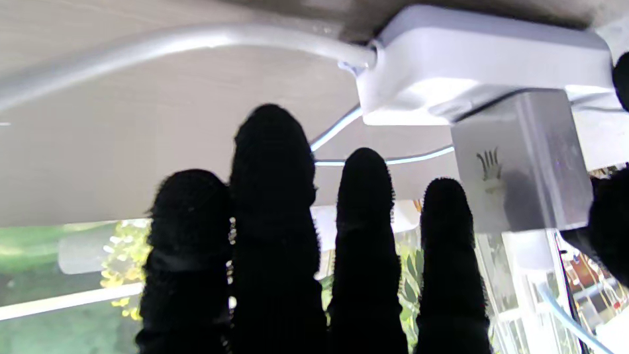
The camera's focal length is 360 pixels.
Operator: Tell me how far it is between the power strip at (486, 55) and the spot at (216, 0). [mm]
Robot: Around 91 millimeters.
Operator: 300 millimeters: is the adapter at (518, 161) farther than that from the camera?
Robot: No.
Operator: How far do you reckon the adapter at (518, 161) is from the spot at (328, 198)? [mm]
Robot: Best guess: 363 millimeters.
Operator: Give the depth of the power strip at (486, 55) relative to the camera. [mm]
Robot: Estimated at 123 millimeters.
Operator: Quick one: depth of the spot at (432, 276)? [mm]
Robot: The camera is 102 millimeters from the spot at (432, 276).
